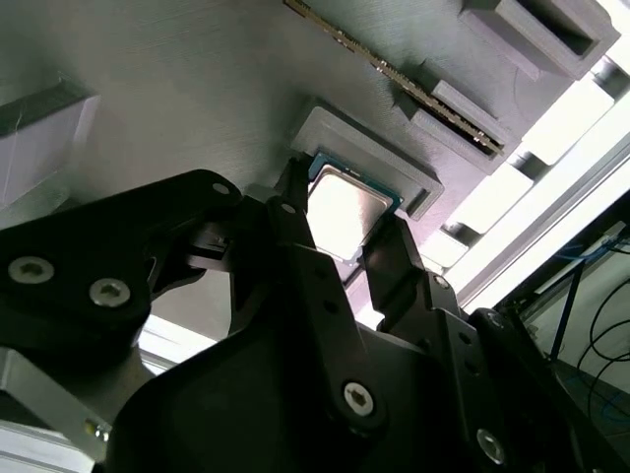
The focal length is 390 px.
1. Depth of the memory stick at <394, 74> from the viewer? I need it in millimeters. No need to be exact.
114
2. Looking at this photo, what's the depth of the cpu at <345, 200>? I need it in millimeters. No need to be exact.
149
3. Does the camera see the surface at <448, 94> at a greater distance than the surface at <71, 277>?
Yes.
